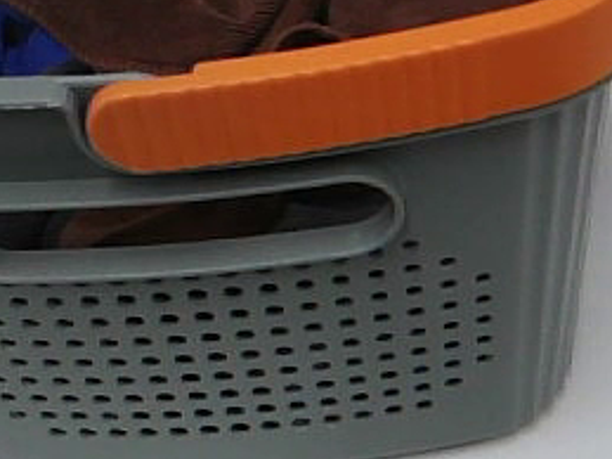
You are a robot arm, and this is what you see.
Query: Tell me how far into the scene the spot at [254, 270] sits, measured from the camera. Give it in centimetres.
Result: 32.5 cm
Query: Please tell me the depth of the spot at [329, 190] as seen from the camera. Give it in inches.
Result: 12.8 in
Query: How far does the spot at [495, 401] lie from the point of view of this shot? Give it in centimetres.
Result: 39.1 cm
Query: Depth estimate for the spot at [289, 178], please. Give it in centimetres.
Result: 29.1 cm
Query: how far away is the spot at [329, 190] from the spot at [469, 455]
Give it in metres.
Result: 0.136 m
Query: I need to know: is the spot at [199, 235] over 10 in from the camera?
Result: yes
